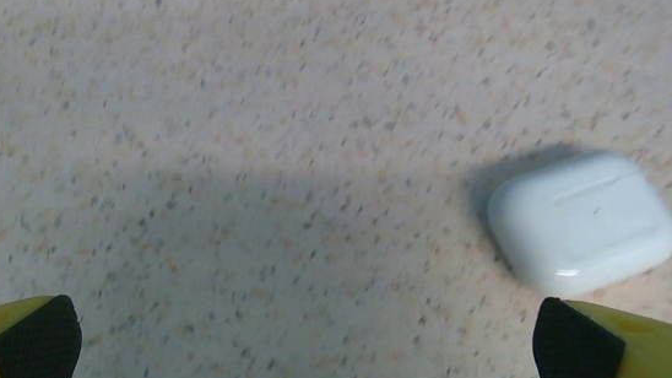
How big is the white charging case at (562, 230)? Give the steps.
Physical size ≈ 5.8 cm
Opposite edges: (504, 252), (657, 195)
Size in pixels = √((657 - 504)² + (252 - 195)²) = 163 px
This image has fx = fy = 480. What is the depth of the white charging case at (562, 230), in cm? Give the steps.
Depth = focal length × physical size / size in pixels = 480 × 5.8 / 163 = 17.1 cm
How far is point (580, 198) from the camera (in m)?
0.164
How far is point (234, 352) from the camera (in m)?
0.159
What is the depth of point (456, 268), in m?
0.173
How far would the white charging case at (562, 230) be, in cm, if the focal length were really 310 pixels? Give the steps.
Depth = focal length × physical size / size in pixels = 310 × 5.8 / 163 = 11.0 cm
